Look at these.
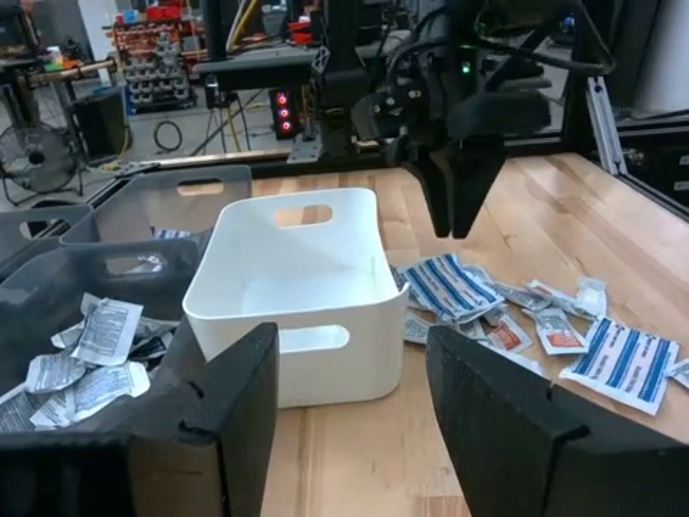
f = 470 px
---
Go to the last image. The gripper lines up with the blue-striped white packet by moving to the right.
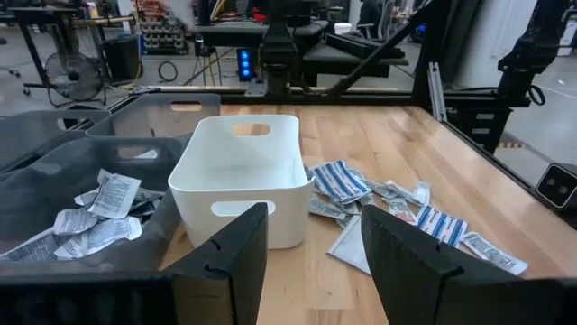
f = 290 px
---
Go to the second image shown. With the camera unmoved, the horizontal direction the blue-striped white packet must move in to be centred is left.
